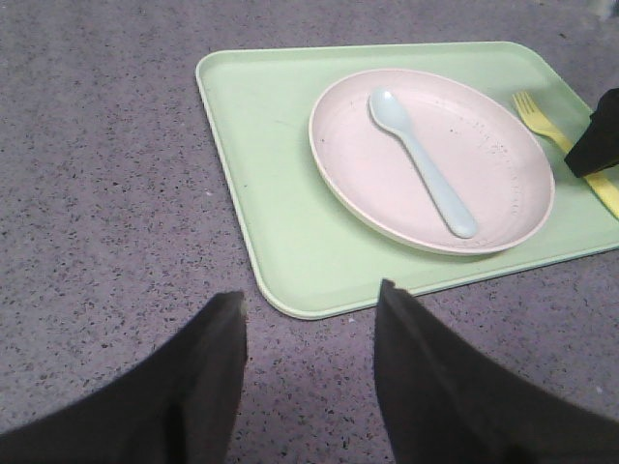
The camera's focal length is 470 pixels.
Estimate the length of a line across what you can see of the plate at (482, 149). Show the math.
True size ≈ 19.2 cm
Edge pixels: (310, 122), (551, 202)
Size in pixels = √((551 − 310)² + (202 − 122)²) = 254 px
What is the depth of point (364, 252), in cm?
33.3
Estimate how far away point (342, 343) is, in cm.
29.0
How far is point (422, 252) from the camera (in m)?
0.342
